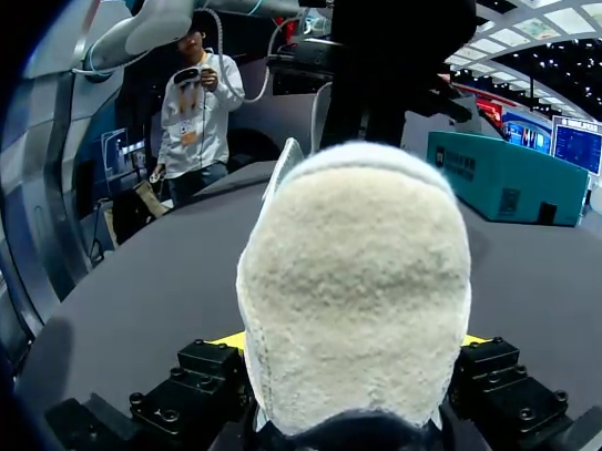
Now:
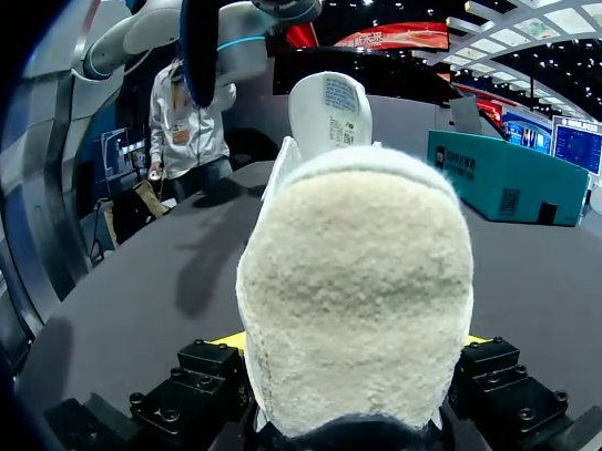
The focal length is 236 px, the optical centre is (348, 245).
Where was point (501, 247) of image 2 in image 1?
[501, 248]
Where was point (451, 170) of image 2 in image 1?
[451, 170]
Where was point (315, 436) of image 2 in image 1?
[315, 433]
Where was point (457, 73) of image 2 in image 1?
[457, 73]
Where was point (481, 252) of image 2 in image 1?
[481, 252]
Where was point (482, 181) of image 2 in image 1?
[482, 181]
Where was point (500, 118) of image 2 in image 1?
[500, 118]
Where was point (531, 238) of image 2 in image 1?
[531, 239]
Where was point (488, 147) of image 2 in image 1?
[487, 148]
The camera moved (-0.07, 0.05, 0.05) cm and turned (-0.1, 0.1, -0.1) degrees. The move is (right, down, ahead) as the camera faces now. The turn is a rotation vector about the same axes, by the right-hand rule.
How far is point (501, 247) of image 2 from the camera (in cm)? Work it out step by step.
Match in image 1: (501, 248)
Lens distortion: too large to triangulate
Depth by eye ≈ 26.9 cm
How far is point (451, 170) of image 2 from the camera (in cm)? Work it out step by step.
Match in image 1: (451, 170)
Lens distortion: too large to triangulate
Depth by eye ≈ 48.6 cm
